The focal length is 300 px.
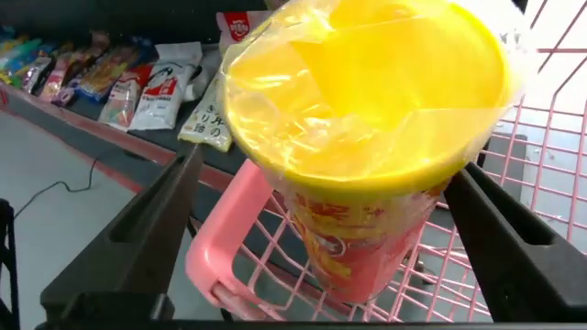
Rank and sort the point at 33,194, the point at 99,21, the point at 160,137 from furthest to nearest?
the point at 33,194 > the point at 99,21 > the point at 160,137

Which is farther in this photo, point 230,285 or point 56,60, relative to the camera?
point 56,60

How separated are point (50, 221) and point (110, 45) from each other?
901 millimetres

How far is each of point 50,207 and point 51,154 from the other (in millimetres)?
367

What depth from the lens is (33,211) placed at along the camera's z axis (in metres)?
1.460

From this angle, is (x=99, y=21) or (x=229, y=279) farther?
(x=99, y=21)

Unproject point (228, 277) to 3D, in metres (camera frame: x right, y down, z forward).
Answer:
(-0.036, 0.062, 0.170)

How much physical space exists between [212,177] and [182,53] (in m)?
0.329

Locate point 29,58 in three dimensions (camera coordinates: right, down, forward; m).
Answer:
(-0.994, -0.408, 1.148)

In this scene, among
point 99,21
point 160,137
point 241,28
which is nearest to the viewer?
point 241,28

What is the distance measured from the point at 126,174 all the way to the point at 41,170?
74.1 centimetres

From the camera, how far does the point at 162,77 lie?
2.169 feet

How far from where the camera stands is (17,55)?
1218 millimetres

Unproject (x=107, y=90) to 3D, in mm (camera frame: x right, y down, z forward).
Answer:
(-471, -193, 772)

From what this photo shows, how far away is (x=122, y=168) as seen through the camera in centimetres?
126.1

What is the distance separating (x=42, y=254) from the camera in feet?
4.215

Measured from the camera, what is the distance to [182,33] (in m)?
0.772

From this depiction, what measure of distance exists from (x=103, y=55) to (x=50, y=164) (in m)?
0.997

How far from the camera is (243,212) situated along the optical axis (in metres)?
0.188

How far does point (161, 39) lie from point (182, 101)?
1.086 feet

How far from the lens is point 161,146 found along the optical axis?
598 mm

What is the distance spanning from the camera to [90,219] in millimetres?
1286

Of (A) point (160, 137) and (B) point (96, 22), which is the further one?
(B) point (96, 22)
